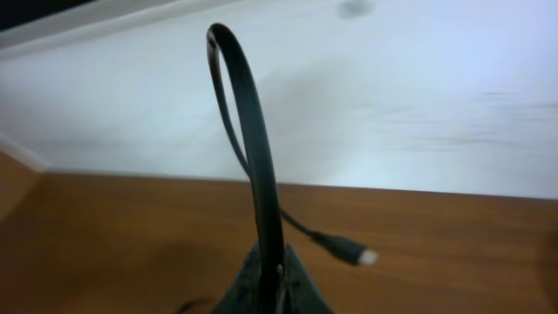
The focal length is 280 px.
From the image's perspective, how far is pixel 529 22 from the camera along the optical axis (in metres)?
0.246

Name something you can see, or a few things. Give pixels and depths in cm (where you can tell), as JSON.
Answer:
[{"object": "held cord", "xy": [253, 131]}, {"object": "small plug", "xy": [354, 251], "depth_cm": 45.6}]

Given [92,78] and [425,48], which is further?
[92,78]

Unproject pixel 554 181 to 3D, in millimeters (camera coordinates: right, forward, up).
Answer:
(380, 384, -36)

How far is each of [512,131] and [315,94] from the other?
0.242 metres

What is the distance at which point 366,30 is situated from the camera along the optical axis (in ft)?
0.954

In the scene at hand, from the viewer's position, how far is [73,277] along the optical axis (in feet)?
2.029

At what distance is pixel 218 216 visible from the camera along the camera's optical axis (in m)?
0.588

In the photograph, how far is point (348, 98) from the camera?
0.367 m

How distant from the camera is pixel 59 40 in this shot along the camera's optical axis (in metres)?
0.430

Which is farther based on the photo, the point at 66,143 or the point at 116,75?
the point at 66,143

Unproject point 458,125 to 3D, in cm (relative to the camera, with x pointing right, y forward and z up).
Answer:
(22.9, 35.3, 3.9)

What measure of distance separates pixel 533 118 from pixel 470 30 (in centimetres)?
14.3

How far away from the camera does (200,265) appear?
1.750 feet

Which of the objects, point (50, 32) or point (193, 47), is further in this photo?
point (50, 32)

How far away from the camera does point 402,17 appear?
0.888ft

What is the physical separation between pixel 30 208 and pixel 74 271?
1.217ft

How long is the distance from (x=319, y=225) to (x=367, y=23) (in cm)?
33.8
